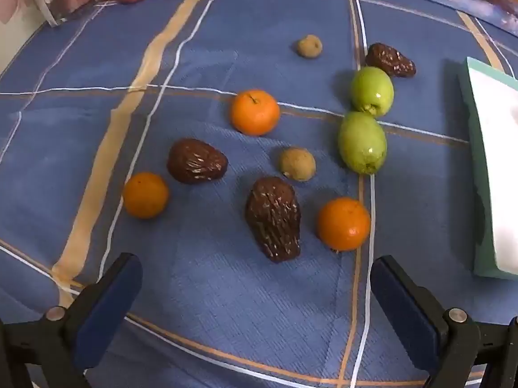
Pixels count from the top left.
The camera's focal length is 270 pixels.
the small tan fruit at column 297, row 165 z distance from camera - 19.0 cm
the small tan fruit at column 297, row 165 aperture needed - 2.5 cm
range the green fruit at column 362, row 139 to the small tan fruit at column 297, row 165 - 5.0 cm
